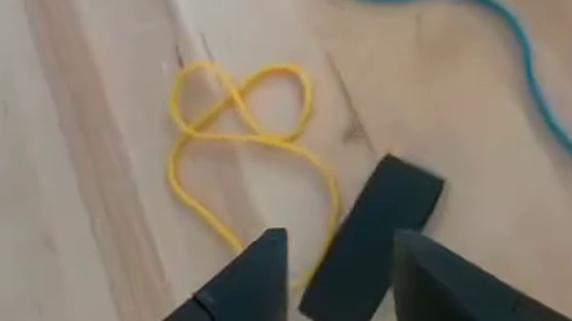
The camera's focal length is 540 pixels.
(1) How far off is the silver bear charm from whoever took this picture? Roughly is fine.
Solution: No silver bear charm in view, so I can't say.
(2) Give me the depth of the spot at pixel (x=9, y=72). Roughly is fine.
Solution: Approximately 10in.
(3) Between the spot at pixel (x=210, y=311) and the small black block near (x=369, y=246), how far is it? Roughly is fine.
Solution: Straight line: 4in.
